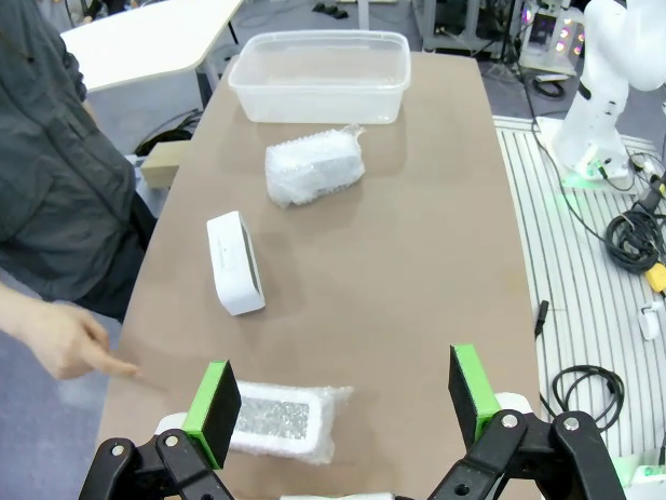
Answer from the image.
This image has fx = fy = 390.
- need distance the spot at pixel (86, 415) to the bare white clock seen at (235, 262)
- Approximately 55.7 inches.
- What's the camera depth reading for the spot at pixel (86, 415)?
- Estimated at 52.3 inches.
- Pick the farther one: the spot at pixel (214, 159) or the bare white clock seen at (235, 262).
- The spot at pixel (214, 159) is the more distant one.
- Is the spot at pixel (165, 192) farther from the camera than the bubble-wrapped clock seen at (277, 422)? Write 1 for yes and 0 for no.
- 1
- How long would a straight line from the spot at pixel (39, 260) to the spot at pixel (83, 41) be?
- Estimated: 41.9 inches.
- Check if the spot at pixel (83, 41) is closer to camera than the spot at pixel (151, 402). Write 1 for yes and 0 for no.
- 0
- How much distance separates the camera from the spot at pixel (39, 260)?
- Somewhere near 21.6 inches.
